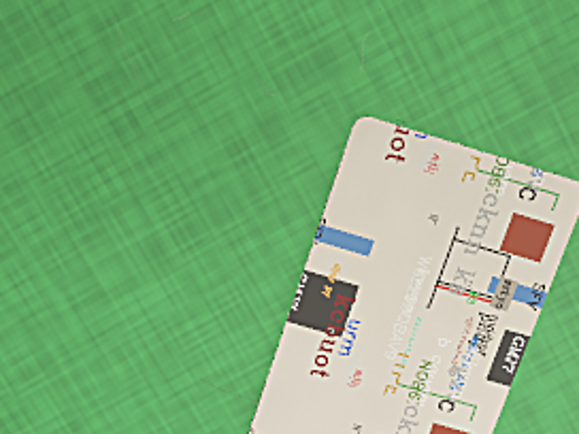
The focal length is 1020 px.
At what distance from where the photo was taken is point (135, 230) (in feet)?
0.735

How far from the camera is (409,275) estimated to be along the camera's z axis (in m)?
0.231

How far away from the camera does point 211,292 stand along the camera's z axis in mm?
228

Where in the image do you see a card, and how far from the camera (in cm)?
(409, 320), 23.3 cm

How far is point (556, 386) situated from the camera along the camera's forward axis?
0.788 feet

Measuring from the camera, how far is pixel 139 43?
21.5 cm

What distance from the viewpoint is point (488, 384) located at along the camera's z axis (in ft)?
0.780
